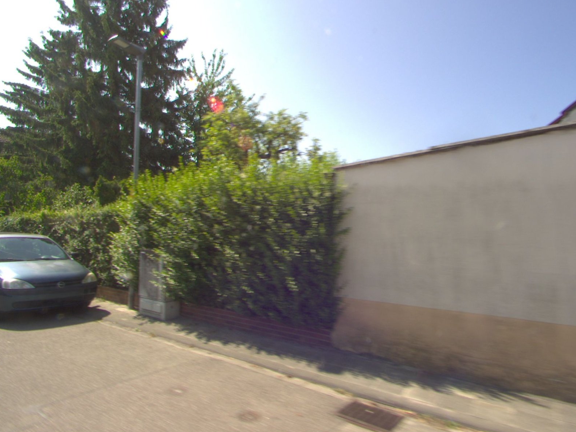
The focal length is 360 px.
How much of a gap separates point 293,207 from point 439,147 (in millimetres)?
1946

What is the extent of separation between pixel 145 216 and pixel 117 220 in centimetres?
139

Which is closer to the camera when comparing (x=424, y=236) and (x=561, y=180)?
(x=561, y=180)

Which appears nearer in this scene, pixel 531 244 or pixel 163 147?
pixel 531 244

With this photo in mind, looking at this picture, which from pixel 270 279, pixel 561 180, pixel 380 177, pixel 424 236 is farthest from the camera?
pixel 270 279

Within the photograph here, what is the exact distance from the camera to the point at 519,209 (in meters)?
3.42

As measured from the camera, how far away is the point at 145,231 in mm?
6908

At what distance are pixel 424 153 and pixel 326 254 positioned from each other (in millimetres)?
1651

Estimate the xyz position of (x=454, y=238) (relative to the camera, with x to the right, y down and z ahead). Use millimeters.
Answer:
(1807, 230, 3779)

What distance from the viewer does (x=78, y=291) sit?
6585mm

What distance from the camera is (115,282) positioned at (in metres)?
8.00

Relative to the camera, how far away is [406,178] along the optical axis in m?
4.13

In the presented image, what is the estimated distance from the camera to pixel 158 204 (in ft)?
21.7

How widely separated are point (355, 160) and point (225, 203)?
2039 mm

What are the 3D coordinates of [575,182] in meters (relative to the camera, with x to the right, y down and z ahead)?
(2.65, -0.30, 3.18)

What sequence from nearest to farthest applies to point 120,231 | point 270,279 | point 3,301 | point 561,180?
point 561,180, point 270,279, point 3,301, point 120,231

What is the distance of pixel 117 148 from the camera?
20412 mm

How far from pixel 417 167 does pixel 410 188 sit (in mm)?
243

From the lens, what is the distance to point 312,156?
6.48 metres

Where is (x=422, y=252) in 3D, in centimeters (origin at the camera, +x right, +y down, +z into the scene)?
(152, 40, 396)

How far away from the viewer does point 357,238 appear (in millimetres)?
4480

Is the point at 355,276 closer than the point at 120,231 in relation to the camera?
Yes

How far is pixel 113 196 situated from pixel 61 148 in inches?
440
